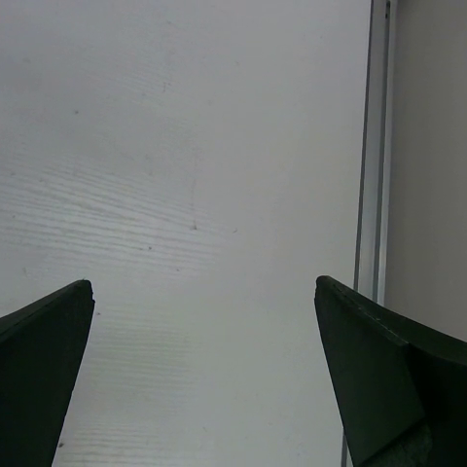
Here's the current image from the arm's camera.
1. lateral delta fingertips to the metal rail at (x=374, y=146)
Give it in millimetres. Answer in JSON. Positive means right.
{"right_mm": 185}
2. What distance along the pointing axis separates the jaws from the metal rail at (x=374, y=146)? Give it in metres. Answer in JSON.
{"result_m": 0.275}
